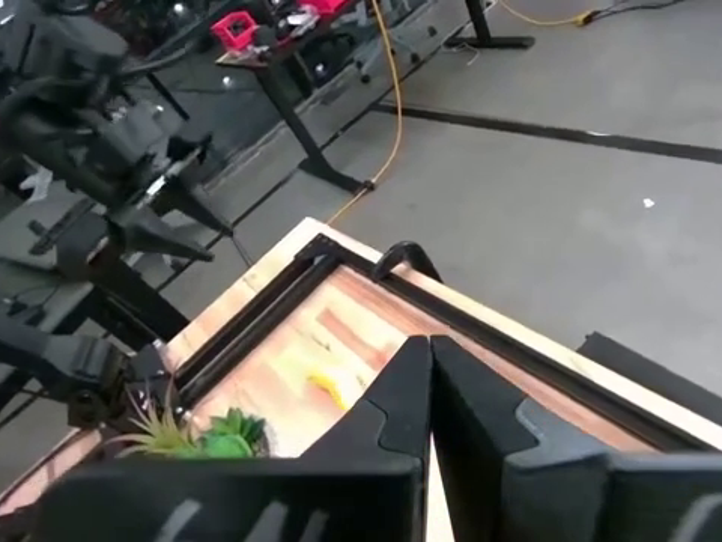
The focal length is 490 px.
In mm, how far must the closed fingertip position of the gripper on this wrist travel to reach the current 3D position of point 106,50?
424

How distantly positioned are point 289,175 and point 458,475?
10.614 ft

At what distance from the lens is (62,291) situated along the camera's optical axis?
41.02 inches

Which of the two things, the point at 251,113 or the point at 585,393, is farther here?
the point at 251,113

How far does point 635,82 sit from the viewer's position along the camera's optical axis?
85.49 inches

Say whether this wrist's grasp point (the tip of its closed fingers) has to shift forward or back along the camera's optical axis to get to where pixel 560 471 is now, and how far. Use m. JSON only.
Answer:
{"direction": "back", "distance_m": 0.066}

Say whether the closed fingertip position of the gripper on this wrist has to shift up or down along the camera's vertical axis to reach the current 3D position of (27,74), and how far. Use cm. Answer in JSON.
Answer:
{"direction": "up", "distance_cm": 17.9}

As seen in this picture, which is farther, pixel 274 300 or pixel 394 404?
pixel 274 300

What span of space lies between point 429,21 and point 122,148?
392.4 centimetres

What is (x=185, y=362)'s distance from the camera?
0.745 m

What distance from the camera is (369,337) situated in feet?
2.054

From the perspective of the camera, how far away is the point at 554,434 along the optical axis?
0.062 meters

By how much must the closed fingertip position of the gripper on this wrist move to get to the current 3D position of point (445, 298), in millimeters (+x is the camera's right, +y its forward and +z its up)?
(89, 486, -15)

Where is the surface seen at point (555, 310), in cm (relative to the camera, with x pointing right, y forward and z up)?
(63.5, 155.4, -13.0)

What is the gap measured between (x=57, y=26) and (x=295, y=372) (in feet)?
1.447

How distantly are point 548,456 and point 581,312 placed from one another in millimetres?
1602

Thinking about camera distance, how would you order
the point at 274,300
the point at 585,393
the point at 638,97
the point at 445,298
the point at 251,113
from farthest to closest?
the point at 251,113 → the point at 638,97 → the point at 274,300 → the point at 445,298 → the point at 585,393

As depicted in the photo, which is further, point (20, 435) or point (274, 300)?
point (20, 435)

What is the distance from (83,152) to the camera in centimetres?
42.5

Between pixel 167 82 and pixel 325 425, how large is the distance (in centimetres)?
395.6

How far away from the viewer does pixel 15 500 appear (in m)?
0.732

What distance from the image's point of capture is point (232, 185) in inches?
138.86

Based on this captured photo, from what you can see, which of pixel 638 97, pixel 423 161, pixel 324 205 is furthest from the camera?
pixel 324 205

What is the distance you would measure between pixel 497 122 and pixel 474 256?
95.4 cm

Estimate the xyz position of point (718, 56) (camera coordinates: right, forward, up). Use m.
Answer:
(1.561, 2.030, 0.937)

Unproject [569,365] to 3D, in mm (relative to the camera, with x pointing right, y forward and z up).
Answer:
(199, 454, -90)

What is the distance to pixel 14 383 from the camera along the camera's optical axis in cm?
93.4
